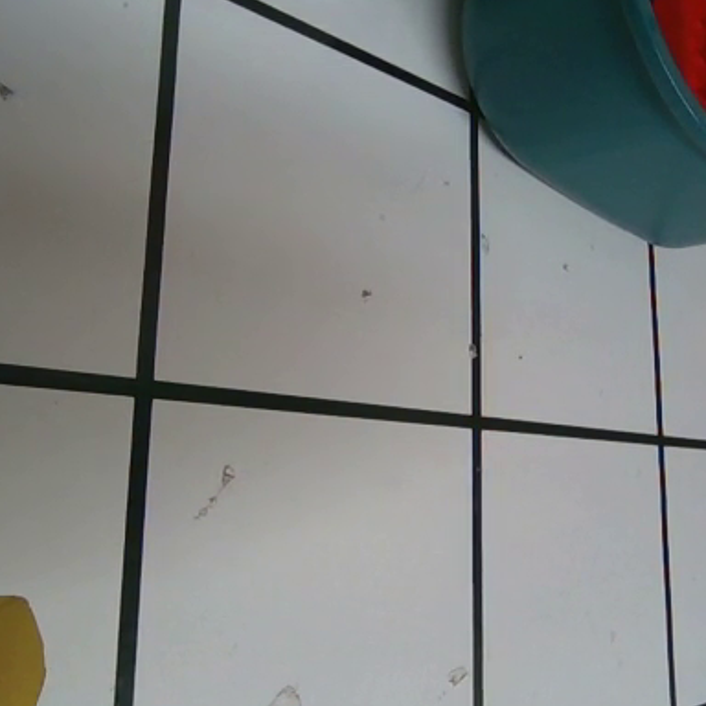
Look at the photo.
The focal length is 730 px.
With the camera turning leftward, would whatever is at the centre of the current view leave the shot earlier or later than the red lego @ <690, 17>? later
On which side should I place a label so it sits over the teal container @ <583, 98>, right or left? right
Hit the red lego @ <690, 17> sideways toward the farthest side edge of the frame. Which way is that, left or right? left
